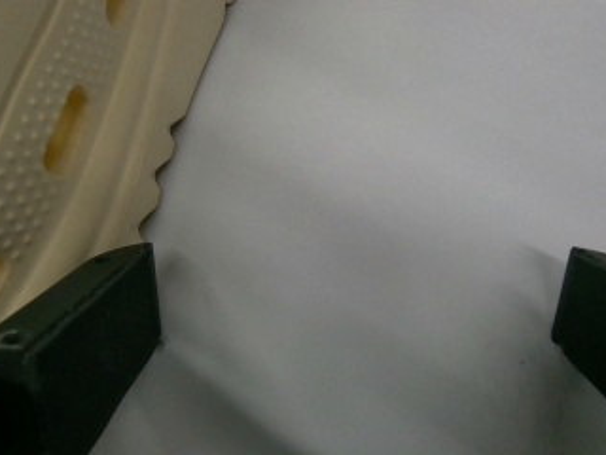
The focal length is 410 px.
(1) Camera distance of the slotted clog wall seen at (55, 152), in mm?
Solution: 117
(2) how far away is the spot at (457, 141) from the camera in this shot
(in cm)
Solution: 14.1
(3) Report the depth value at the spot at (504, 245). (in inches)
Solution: 5.1
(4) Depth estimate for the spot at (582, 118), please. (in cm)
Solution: 13.4
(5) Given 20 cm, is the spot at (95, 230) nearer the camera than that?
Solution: yes
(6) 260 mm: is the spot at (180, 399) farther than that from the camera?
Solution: no
